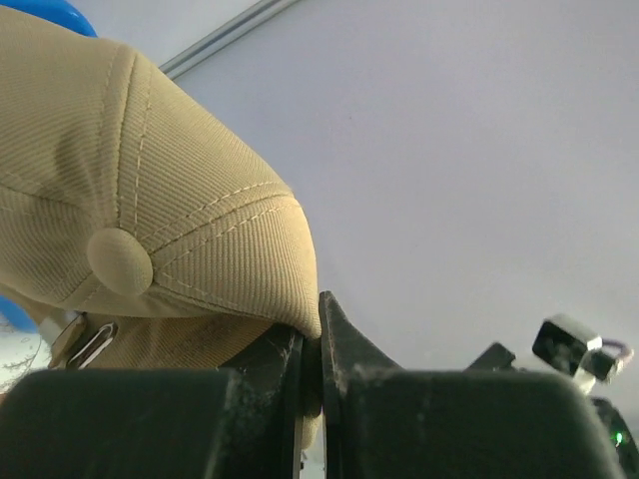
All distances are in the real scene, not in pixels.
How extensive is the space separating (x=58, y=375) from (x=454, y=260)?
2.602 ft

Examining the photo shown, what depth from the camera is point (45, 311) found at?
11.5 centimetres

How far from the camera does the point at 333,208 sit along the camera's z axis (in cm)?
81.6

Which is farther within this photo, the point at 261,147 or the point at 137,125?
the point at 261,147

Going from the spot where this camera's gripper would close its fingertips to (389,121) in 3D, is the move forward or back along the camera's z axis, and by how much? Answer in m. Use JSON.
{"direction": "forward", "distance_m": 0.590}

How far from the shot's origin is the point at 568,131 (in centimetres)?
65.9

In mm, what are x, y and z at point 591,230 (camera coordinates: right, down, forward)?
(482, -27, 685)

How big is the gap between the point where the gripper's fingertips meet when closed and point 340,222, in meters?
0.675

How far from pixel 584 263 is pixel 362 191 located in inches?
17.02

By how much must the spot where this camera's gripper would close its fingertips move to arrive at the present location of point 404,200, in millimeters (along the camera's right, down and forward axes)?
(168, -108, 621)

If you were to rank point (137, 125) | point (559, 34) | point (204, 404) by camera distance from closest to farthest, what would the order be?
point (204, 404), point (137, 125), point (559, 34)

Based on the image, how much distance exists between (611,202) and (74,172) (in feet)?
2.648

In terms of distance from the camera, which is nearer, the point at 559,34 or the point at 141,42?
the point at 559,34

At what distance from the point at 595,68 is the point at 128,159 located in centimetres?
77.9

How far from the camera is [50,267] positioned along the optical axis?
3.79 inches

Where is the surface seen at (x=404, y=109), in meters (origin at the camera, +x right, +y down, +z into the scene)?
(0.156, -0.255, 0.725)

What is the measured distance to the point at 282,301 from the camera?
9.2cm

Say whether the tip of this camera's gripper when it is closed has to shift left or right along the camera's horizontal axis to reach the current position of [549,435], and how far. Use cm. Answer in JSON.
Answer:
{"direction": "right", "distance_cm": 2.2}

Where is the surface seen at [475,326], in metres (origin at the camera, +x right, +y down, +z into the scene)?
(0.317, 0.168, 0.796)

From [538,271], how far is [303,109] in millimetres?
557

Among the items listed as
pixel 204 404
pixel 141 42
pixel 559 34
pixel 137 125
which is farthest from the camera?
pixel 141 42

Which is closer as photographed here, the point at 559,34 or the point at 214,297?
the point at 214,297

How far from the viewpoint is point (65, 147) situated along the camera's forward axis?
85 mm

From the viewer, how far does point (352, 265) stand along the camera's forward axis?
2.748 ft

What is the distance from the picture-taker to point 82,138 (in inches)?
3.33

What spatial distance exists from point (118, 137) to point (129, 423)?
72mm

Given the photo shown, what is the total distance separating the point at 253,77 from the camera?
78.8 centimetres
